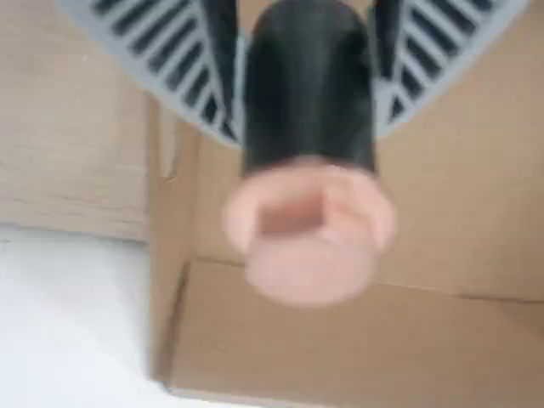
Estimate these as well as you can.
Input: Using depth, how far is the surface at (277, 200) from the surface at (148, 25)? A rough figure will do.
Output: Around 5 centimeters, point to point.
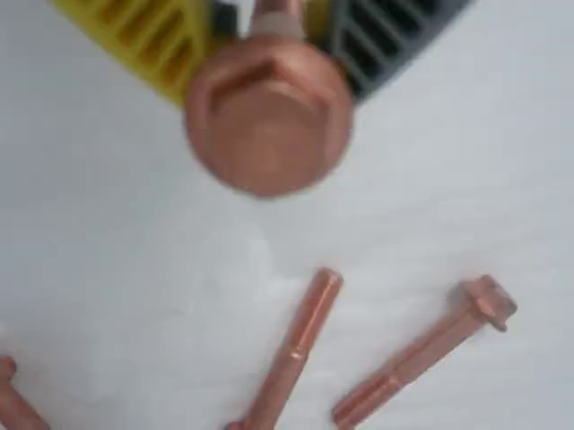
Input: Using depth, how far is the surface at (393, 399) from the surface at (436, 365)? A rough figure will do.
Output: Around 3 centimeters, point to point.
